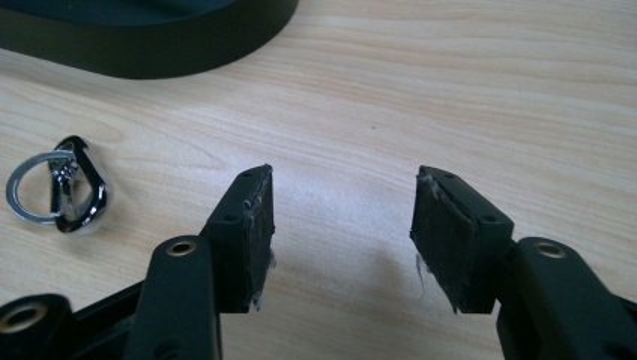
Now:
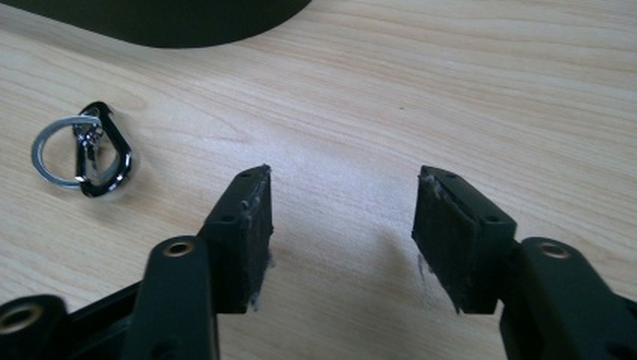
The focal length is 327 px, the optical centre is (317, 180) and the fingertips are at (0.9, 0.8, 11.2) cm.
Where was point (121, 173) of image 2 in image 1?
[95, 206]
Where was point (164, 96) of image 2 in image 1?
[141, 127]
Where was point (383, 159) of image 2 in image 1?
[357, 179]
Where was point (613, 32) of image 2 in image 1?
[573, 45]
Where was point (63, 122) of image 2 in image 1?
[38, 158]
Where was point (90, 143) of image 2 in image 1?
[66, 177]
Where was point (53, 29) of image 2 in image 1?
[30, 65]
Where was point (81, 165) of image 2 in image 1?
[56, 200]
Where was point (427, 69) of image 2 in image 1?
[397, 89]
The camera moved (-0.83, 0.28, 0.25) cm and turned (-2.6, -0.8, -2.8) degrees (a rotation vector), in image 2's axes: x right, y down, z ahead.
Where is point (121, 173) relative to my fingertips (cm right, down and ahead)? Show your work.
Match in image 1: (95, 206)
Lens distortion: small
Corrected for the turn = (95, 206) rotated by (2.6, 0.8, 2.8) degrees = (101, 180)
Parallax in x = 101 - 121 = -20 px
Pixels from centre = 101 - 317 = -216 px
Depth = (focal length * move right - pixels from centre * move ahead) / parallax = (327 * (-0.83) - (-216) * 0.25) / (-20) = (-271.41 - (-54)) / (-20) = -217.41 / (-20) = 10.9 cm
Right of the camera = (x - centre x) * depth / focal length = (121 - 317) * 10.9 / 327 = -6.5 cm
Down from the camera = (y - centre y) * depth / focal length = (173 - 180) * 10.9 / 327 = -0.2 cm
Offset = (right, down, depth) - fingertips = (-6.5, -0.2, 10.9) - (0.9, 0.8, 11.2) = (-7.4, -1.0, -0.3) cm
Would closing now pinch that exact spot? no
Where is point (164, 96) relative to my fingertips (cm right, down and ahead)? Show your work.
Match in image 1: (141, 127)
Lens distortion: small
Corrected for the turn = (141, 127) rotated by (2.6, 0.8, 2.8) degrees = (148, 104)
Parallax in x = 148 - 164 = -16 px
Pixels from centre = 148 - 317 = -169 px
Depth = (focal length * move right - pixels from centre * move ahead) / parallax = (327 * (-0.83) - (-169) * 0.25) / (-16) = (-271.41 - (-42.25)) / (-16) = -229.16 / (-16) = 14.3 cm
Right of the camera = (x - centre x) * depth / focal length = (164 - 317) * 14.3 / 327 = -6.7 cm
Down from the camera = (y - centre y) * depth / focal length = (96 - 180) * 14.3 / 327 = -3.7 cm
Offset = (right, down, depth) - fingertips = (-6.7, -3.7, 14.3) - (0.9, 0.8, 11.2) = (-7.6, -4.5, 3.1) cm
Would closing now pinch that exact spot? no
